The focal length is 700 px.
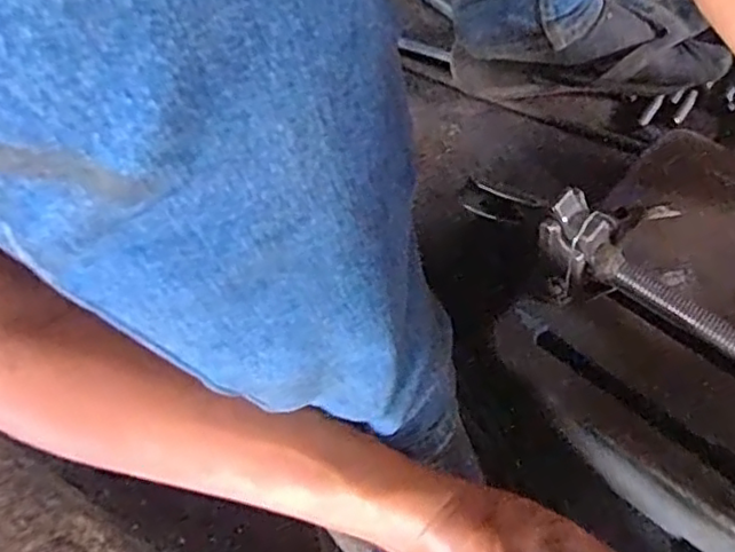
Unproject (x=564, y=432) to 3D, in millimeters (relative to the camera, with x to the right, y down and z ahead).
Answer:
(135, 106, 453)

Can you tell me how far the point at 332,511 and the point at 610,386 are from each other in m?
0.201

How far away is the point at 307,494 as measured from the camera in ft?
1.178

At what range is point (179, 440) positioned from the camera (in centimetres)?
34.2

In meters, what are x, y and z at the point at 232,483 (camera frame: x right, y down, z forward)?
(-0.062, 0.102, 0.354)

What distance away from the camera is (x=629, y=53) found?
59.1 centimetres

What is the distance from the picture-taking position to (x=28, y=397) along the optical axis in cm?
32.2

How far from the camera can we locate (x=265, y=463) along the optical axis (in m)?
0.351

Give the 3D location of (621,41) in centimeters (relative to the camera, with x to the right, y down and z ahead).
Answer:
(22.5, -20.7, 59.0)

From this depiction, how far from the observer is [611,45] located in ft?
1.944

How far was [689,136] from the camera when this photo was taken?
527mm

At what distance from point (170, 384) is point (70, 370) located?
1.60 inches

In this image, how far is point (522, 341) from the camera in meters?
0.469

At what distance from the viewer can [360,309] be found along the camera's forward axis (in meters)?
0.214
